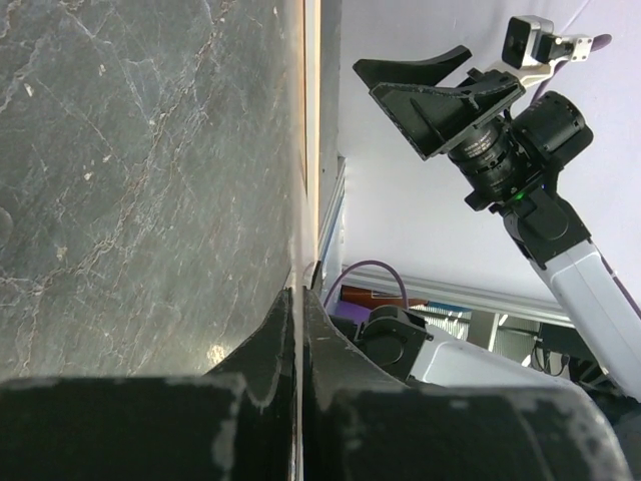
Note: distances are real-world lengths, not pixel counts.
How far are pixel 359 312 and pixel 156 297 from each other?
2.215ft

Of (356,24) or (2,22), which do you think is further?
(356,24)

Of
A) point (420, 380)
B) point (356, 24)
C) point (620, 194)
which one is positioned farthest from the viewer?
point (620, 194)

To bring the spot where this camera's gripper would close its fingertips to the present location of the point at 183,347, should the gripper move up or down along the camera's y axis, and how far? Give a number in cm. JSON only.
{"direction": "down", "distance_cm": 3.9}

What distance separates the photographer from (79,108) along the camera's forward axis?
0.13 meters

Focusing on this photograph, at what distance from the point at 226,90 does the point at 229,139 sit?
0.03 m

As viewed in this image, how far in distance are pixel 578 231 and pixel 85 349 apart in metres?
0.47

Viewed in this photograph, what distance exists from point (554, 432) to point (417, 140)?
387mm

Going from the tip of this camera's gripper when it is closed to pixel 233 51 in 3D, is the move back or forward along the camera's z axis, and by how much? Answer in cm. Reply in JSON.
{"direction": "forward", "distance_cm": 8.4}

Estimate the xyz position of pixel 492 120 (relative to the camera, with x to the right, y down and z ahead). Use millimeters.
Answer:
(166, -116, 425)

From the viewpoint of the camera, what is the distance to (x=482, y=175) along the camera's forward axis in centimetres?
46.1

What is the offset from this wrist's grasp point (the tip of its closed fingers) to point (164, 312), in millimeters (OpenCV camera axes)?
(-67, 15, 56)

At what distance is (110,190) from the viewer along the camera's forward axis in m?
0.15

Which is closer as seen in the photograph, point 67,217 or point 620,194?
point 67,217

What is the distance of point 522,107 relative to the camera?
569mm

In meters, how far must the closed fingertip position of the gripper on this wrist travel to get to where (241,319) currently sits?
0.19

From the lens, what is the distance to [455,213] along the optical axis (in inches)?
30.01

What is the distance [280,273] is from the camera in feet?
1.38

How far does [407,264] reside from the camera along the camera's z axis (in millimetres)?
873

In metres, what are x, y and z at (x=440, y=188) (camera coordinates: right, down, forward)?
(0.198, -0.086, 0.730)

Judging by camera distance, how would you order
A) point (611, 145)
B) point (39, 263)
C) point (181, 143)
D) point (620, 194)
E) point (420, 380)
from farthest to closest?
point (620, 194)
point (611, 145)
point (420, 380)
point (181, 143)
point (39, 263)

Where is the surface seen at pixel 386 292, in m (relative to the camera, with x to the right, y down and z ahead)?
(0.136, 0.108, 0.912)

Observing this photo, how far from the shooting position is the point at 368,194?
76.9 cm

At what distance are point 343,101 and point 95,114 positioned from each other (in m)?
0.54

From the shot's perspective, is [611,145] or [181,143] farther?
[611,145]

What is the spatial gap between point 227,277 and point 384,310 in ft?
0.98

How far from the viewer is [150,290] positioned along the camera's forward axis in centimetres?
18.9
